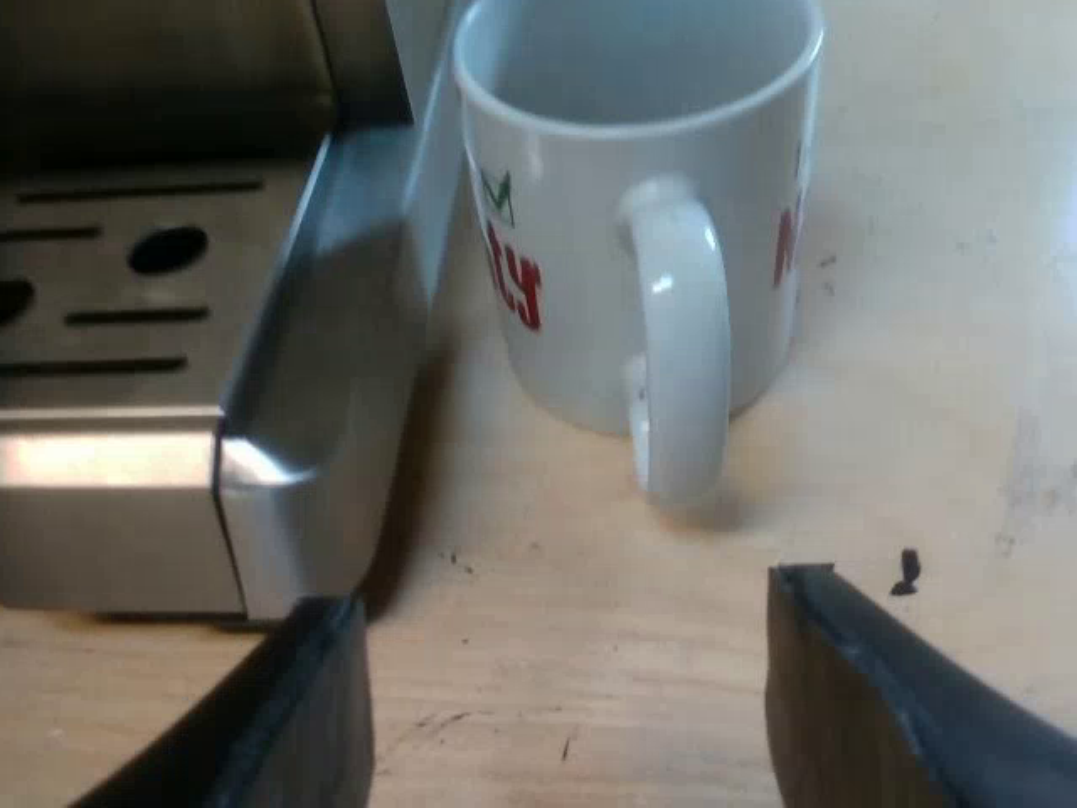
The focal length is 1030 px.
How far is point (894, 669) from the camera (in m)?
0.10
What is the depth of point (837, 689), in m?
0.10
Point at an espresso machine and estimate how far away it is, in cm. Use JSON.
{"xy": [229, 175], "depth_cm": 26.8}
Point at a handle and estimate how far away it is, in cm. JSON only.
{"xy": [679, 379], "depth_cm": 19.5}
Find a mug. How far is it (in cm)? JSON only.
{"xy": [636, 133], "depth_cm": 20.1}
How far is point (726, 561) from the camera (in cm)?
24.1
